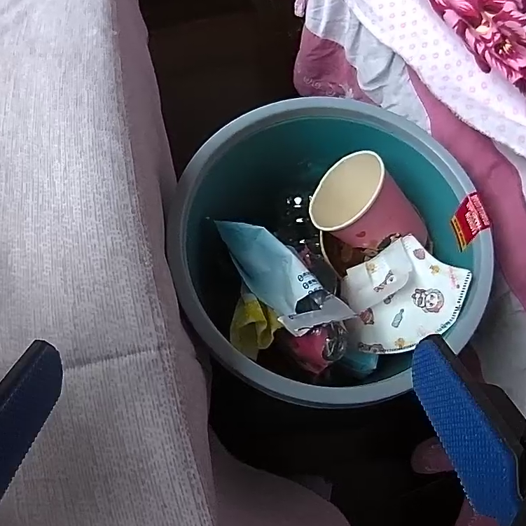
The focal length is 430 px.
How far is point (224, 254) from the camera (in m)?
0.360
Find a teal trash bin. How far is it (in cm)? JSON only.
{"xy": [277, 148], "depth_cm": 36.3}
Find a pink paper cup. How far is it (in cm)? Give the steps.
Location: (358, 202)
Edge pixels: (335, 235), (400, 190)
Apparent size = √((400 − 335)² + (235 − 190)²) = 79 px
True size ≈ 6.0 cm
Distance from the camera = focal length × true size / apparent size = 430 × 6.0 / 79 = 32.7 cm
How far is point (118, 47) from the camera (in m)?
0.311
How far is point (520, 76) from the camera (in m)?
0.234
